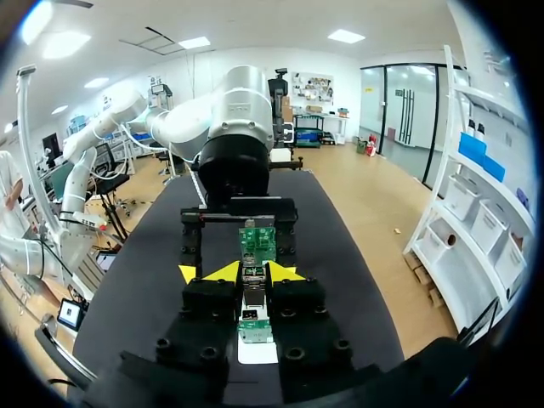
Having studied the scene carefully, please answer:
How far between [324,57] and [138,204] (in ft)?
16.267

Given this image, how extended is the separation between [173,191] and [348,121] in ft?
15.654

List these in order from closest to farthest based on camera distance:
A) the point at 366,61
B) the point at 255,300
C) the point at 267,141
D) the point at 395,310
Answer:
1. the point at 255,300
2. the point at 267,141
3. the point at 395,310
4. the point at 366,61

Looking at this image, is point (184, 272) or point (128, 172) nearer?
point (184, 272)

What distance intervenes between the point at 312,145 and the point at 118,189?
410.3cm

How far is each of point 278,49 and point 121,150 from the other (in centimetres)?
459.1

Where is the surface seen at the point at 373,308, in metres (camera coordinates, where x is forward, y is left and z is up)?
(0.259, -0.229, -0.224)

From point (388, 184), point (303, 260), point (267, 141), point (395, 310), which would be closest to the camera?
point (267, 141)

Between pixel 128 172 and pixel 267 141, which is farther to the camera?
pixel 128 172

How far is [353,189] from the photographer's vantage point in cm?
218.8

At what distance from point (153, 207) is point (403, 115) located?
453.3 centimetres

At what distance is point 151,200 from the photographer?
7.162 feet

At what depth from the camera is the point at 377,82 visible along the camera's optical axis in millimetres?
3042

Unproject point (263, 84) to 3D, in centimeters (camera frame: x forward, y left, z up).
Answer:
(27.0, -0.4, 19.9)

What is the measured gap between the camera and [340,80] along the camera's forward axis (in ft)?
11.542

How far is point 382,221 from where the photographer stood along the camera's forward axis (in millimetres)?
1588

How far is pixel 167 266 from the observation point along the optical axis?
14.91 inches

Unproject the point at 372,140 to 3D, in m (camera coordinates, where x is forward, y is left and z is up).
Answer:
(3.461, -2.617, 1.342)

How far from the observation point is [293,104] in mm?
3850

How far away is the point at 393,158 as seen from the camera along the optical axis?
3.294m

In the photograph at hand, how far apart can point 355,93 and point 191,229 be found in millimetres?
5180

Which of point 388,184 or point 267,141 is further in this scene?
point 388,184

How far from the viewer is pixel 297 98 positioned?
3.769 meters
